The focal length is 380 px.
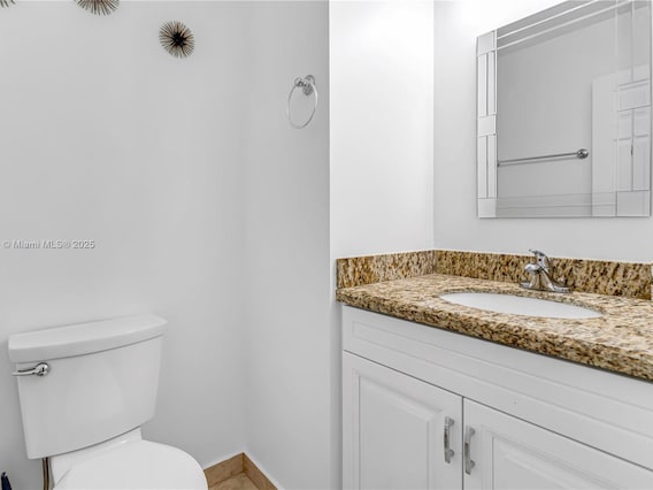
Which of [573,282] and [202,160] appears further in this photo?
[202,160]

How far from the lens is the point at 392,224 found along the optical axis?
1.44m

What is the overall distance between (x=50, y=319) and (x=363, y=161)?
118cm

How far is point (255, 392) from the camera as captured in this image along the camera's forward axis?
64.9 inches

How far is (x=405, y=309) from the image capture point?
101 centimetres

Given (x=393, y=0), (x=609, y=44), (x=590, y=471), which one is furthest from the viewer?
(x=393, y=0)

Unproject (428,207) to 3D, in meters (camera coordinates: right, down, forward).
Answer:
(0.42, -0.15, 1.59)

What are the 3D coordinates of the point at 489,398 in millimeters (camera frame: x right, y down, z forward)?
(366, 346, 868)

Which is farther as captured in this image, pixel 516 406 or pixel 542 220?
pixel 542 220

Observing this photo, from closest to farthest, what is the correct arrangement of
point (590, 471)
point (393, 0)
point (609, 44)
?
point (590, 471) < point (609, 44) < point (393, 0)

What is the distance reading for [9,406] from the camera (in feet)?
3.85

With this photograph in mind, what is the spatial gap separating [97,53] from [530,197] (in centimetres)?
158

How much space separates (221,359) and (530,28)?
171cm

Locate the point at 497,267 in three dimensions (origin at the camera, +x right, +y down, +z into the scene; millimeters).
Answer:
(616, 81, 1395)

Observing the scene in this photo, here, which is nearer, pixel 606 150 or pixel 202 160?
pixel 606 150

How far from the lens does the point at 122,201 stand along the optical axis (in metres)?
1.37

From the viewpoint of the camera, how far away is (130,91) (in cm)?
137

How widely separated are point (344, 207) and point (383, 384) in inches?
22.2

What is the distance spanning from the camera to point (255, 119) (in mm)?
1601

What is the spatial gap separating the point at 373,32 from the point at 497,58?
457mm

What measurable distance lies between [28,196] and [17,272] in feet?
0.80

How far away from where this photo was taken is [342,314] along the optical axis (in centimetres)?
126

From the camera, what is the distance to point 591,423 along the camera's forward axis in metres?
0.72
